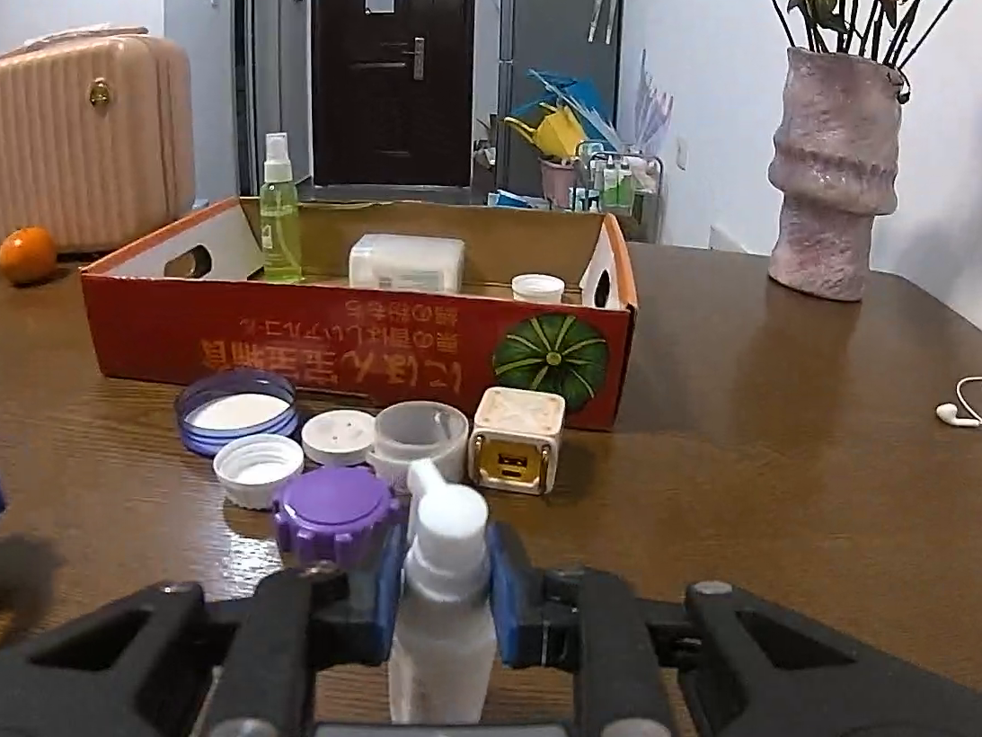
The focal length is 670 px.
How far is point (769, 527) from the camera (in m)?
0.275
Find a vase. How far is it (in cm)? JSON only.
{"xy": [833, 194], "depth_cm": 52.0}
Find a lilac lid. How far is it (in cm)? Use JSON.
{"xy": [237, 412], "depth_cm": 34.7}
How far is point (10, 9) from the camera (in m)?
2.287
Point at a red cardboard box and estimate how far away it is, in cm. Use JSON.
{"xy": [352, 342], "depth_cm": 35.0}
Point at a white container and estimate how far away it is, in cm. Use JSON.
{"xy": [408, 261], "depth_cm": 49.8}
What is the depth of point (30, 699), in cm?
5.4
